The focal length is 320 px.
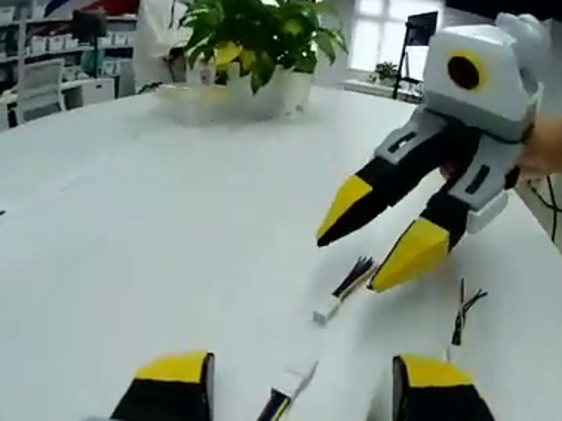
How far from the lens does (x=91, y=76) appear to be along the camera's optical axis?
126.27 inches

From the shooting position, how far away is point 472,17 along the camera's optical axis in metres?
4.054

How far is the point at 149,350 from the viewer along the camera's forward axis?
5.75 inches

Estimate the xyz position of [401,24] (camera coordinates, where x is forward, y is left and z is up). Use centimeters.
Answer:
(467.3, -211.9, 342.3)

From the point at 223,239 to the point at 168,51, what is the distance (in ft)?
4.191

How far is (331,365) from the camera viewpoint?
148 millimetres

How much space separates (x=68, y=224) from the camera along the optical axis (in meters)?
0.245

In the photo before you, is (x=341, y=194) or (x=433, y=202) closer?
(x=433, y=202)

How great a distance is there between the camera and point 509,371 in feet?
0.437

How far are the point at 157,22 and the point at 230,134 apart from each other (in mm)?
1035

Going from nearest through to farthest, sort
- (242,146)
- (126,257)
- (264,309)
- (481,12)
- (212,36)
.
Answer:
(264,309)
(126,257)
(242,146)
(212,36)
(481,12)

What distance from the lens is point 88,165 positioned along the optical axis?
380 millimetres

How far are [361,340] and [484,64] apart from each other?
0.178 metres

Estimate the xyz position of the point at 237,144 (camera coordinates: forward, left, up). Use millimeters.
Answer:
(499, 71, 107)

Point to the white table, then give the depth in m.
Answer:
(106, 273), 0.196 m

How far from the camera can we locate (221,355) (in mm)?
150

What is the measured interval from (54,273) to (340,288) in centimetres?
21.0

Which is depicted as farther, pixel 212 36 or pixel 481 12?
pixel 481 12

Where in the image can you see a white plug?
(297,378)
